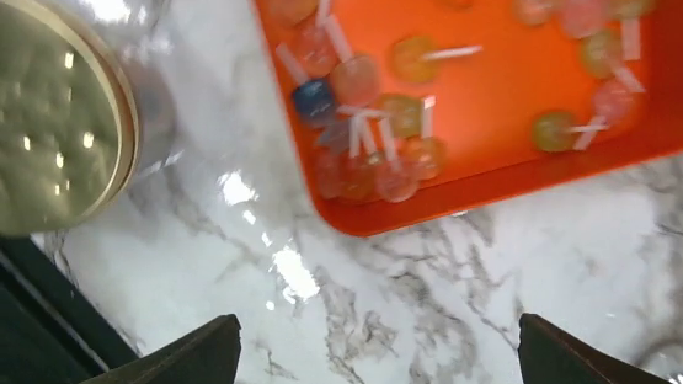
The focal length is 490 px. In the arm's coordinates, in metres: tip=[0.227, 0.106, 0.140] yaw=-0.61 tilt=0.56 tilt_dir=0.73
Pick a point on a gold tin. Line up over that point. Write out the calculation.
Gold tin: pixel (69, 123)
Where the gripper would land: (352, 226)
Offset right in the picture ≈ -0.100 m
Offset up in the picture ≈ 0.059 m
Picture right, in the arm's axes = (cos(yaw), sin(yaw)) = (cos(-0.61), sin(-0.61)) = (0.820, -0.573)
Picture up, in the arm's axes = (-sin(yaw), cos(yaw)) = (0.573, 0.820)
Move = offset right × picture right + offset up × picture up = -0.100 × (0.820, -0.573) + 0.059 × (0.573, 0.820) = (-0.048, 0.106) m
Target = tip + move = (0.227, 0.106) + (-0.048, 0.106) = (0.179, 0.212) m
Length of the move = √((-0.048)² + 0.106²) = 0.116 m
Lined up before the move (within 0.02 m)? 0.116 ≥ 0.02, so no
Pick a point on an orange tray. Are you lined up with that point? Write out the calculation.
Orange tray: pixel (526, 74)
Where the gripper would land: (352, 226)
Offset right in the picture ≈ 0.090 m
Offset up in the picture ≈ 0.077 m
Picture right, in the arm's axes = (cos(yaw), sin(yaw)) = (cos(-0.61), sin(-0.61)) = (0.820, -0.573)
Picture up, in the arm's axes = (-sin(yaw), cos(yaw)) = (0.573, 0.820)
Move = offset right × picture right + offset up × picture up = 0.090 × (0.820, -0.573) + 0.077 × (0.573, 0.820) = (0.118, 0.012) m
Target = tip + move = (0.227, 0.106) + (0.118, 0.012) = (0.345, 0.118) m
Length of the move = √(0.118² + 0.012²) = 0.119 m
Lined up (within 0.02 m)? 0.119 ≥ 0.02, so no
